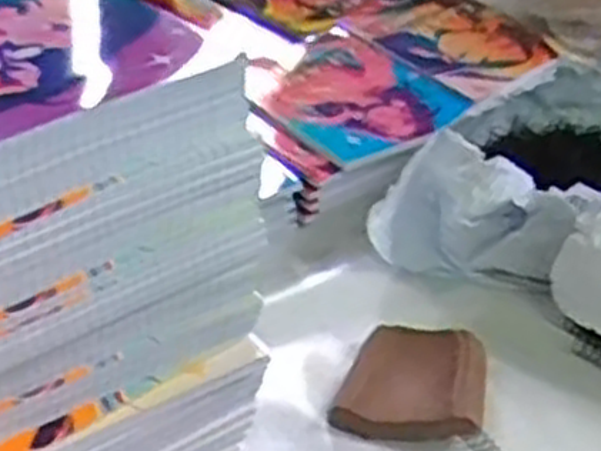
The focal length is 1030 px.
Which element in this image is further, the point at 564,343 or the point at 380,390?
the point at 564,343

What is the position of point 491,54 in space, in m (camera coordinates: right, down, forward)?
(0.179, -0.160, 0.983)

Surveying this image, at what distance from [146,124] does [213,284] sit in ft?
0.285

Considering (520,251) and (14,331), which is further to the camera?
(520,251)

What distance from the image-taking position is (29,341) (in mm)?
420

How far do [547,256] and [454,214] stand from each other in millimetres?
71

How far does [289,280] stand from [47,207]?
1.173 ft

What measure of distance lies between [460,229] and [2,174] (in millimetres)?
420

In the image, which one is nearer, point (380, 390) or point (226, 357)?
point (226, 357)

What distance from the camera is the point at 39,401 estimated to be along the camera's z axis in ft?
1.475

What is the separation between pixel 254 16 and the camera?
3.493 feet

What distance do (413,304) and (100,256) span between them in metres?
0.352

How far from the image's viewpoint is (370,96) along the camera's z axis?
893 mm

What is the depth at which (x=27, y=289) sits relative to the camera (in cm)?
41.4

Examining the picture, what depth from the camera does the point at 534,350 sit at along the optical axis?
0.711m

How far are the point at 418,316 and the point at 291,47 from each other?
421mm

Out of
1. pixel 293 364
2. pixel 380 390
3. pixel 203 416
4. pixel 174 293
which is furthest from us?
pixel 293 364

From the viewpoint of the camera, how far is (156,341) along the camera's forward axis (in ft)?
1.563

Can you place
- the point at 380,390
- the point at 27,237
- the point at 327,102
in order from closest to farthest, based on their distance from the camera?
the point at 27,237 → the point at 380,390 → the point at 327,102

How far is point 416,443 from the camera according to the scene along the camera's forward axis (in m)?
0.614

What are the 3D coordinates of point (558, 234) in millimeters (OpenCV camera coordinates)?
(174, 7, 704)

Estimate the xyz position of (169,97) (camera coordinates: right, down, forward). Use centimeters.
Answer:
(-5.6, -5.4, 43.5)

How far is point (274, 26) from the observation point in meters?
1.065
